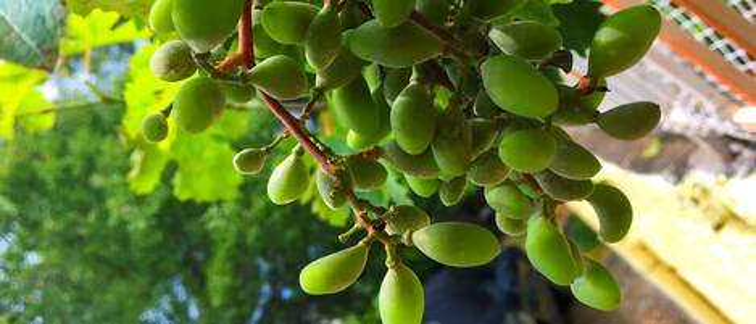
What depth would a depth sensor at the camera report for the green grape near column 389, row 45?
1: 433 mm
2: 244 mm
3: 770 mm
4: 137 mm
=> 2
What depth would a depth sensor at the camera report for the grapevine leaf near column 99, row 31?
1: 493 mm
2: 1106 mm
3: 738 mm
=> 1
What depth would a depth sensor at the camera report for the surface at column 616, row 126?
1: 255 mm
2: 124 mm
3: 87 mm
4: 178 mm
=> 1
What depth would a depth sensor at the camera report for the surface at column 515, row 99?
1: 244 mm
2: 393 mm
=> 1
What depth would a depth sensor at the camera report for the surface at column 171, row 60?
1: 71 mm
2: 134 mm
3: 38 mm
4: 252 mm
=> 4
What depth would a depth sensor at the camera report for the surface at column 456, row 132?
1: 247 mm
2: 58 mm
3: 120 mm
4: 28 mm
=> 1
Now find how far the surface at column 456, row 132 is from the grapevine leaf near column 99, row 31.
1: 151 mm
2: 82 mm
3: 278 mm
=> 3
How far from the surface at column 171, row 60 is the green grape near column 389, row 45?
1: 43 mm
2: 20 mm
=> 1
